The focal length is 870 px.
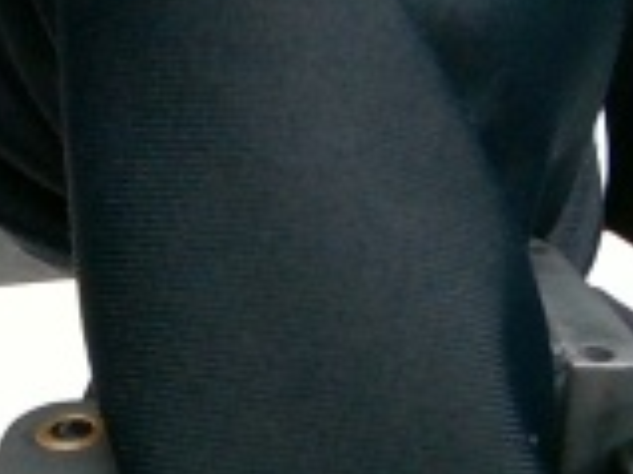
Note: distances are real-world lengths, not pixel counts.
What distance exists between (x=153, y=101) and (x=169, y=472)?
2.9 cm

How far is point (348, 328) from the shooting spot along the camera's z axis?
0.067 meters

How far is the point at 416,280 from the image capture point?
69mm

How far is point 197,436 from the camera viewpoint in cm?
6.6

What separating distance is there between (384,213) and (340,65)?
0.012 metres

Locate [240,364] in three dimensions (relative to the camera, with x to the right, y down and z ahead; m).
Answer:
(-0.006, 0.010, 0.067)

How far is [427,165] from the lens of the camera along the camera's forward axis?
72mm

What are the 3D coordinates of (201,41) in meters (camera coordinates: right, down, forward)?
(-0.009, -0.015, 0.068)

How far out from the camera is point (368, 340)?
2.66 inches

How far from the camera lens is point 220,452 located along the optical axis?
6.6 centimetres

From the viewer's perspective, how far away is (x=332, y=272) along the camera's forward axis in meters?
0.068

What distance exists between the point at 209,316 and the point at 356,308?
0.45 inches

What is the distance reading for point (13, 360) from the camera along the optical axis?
0.459 metres

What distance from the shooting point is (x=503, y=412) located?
0.069 m

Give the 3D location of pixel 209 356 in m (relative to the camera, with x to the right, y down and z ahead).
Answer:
(-0.008, 0.009, 0.067)
